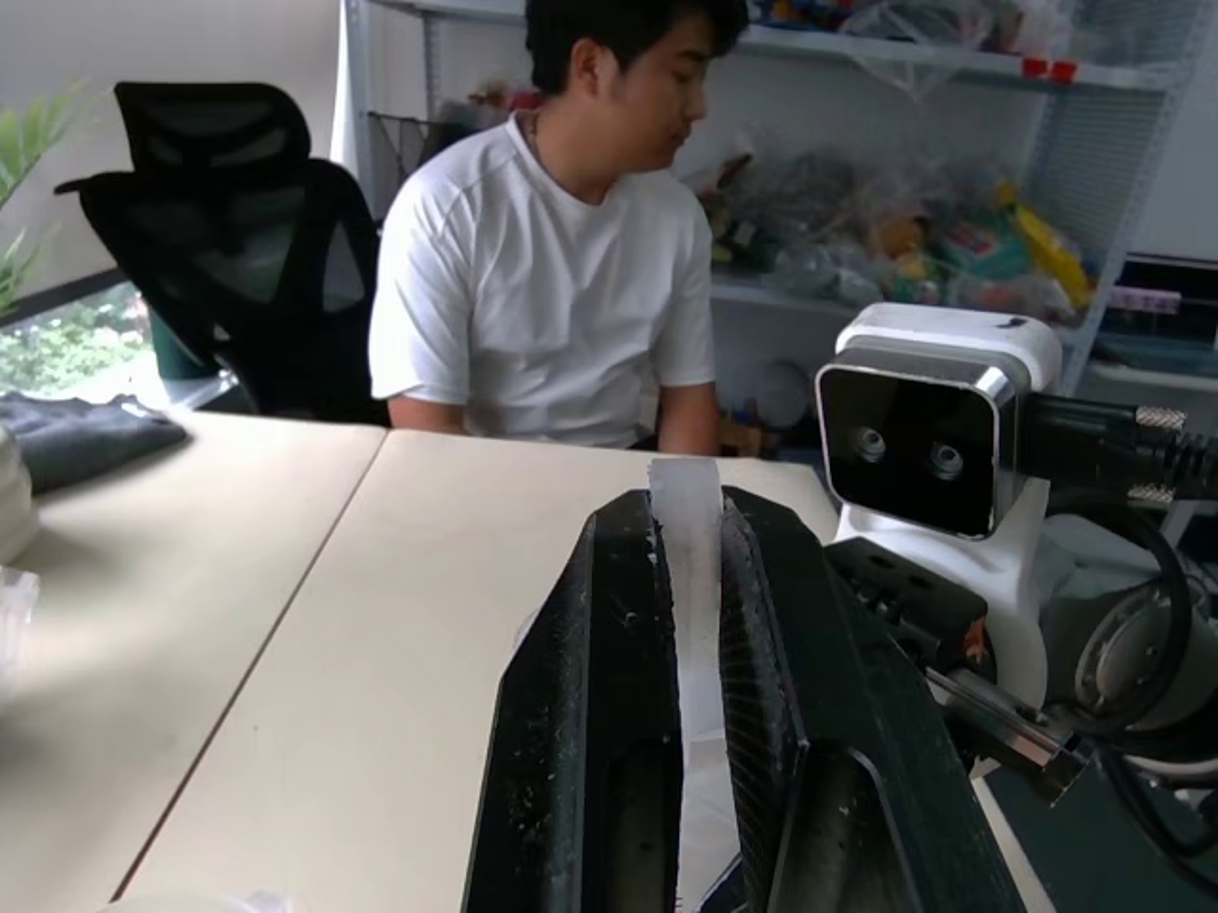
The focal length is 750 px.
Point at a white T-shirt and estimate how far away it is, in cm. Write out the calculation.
Position in the image: (543, 286)
Edge pixels: (382, 265), (709, 301)
Size in pixels = √((709 − 382)² + (301 − 265)²) = 329 px
Physical size ≈ 40.0 cm
Depth = focal length × physical size / size in pixels = 750 × 40.0 / 329 = 91.2 cm
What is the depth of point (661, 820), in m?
0.061
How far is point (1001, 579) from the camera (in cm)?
16.7
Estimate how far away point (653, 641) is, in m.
0.067
